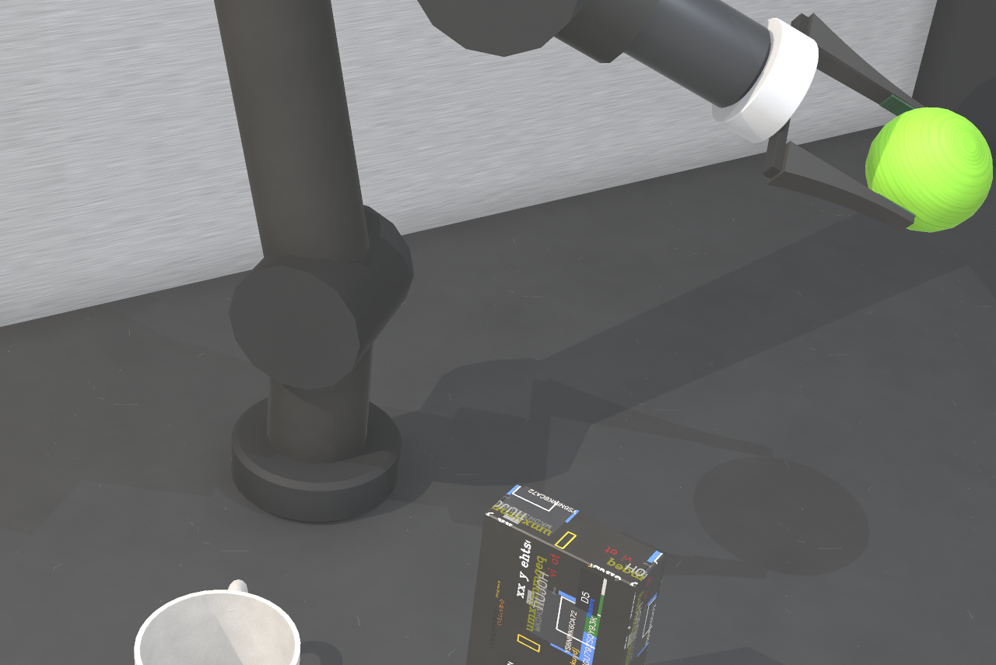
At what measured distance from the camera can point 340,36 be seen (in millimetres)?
1315

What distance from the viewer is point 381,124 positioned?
138.6cm

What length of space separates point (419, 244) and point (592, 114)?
220 mm

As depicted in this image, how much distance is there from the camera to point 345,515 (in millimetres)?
1103

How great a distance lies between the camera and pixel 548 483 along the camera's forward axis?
1167 mm

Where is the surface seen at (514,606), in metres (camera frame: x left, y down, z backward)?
(-0.009, 0.153, -0.888)

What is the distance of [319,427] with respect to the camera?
108.7 cm

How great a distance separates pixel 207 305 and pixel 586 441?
344 mm

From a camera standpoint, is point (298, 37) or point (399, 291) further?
point (399, 291)

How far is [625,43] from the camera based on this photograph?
2.681ft

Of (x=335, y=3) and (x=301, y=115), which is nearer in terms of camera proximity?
(x=301, y=115)

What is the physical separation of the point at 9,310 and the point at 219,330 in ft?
0.545

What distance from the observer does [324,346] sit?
1028mm

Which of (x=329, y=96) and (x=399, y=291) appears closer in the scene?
(x=329, y=96)

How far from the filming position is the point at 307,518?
1.097 metres

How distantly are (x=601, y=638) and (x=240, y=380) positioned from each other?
47.4 centimetres

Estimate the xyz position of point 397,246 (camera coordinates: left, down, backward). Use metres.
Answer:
(0.068, -0.058, -1.079)

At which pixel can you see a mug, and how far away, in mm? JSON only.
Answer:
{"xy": [219, 631], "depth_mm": 925}
